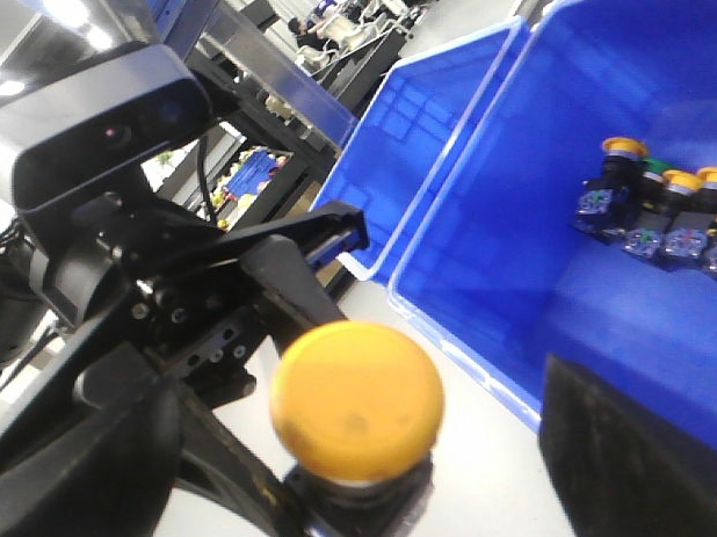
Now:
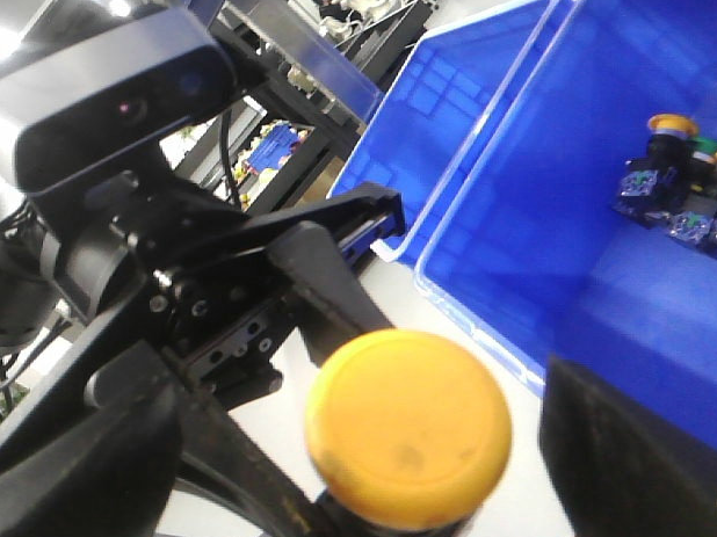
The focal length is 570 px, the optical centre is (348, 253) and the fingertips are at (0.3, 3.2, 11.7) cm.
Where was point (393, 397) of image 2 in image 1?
[341, 374]
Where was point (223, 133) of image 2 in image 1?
[200, 162]
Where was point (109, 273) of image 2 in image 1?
[95, 283]
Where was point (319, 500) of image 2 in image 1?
[286, 479]
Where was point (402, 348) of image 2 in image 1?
[353, 336]
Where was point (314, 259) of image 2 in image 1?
[283, 268]
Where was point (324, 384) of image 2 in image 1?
[285, 367]
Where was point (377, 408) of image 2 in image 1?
[327, 383]
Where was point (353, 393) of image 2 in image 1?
[309, 372]
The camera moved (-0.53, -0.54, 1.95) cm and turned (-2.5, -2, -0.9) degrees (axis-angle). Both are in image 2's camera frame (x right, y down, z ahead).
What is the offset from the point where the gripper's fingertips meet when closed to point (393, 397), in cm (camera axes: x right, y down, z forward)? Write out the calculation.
In image 1: (341, 374)
Lens distortion: small
Corrected for the turn = (341, 374) rotated by (2.5, 2, 0.9) degrees = (359, 348)
Disparity in y = 348 − 397 = -49 px
Pixels from centre = 348 − 253 = 95 px
Depth = (focal length × move down − pixels from centre × move ahead) / disparity = (570 × (-0.54) − 95 × 1.95) / (-49) = (-307.8 − 185.25) / (-49) = -493.05 / (-49) = 10.1 cm
Right of the camera = (x − centre x) × depth / focal length = (393 − 348) × 10.1 / 570 = 0.8 cm
Down from the camera = (y − centre y) × depth / focal length = (397 − 253) × 10.1 / 570 = 2.6 cm
Offset = (right, down, depth) − fingertips = (0.8, 2.6, 10.1) − (0.3, 3.2, 11.7) = (0.5, -0.6, -1.6) cm
If I closed now, would that point be between the fingertips? maybe
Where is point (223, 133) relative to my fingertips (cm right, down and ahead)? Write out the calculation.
In image 1: (200, 162)
Lens distortion: small
Corrected for the turn = (200, 162) rotated by (2.5, 2, 0.9) degrees = (222, 135)
Disparity in y = 135 − 133 = 2 px, too small to triangulate
Estimated depth ≈ 24.2 cm
Right of the camera = (x − centre x) × depth / focal length = (223 − 348) × 24.2 / 570 = -5.3 cm
Down from the camera = (y − centre y) × depth / focal length = (133 − 253) × 24.2 / 570 = -5.1 cm
Offset = (right, down, depth) − fingertips = (-5.3, -5.1, 24.2) − (0.3, 3.2, 11.7) = (-5.6, -8.3, 12.5) cm
If I closed now, would that point be between the fingertips? no
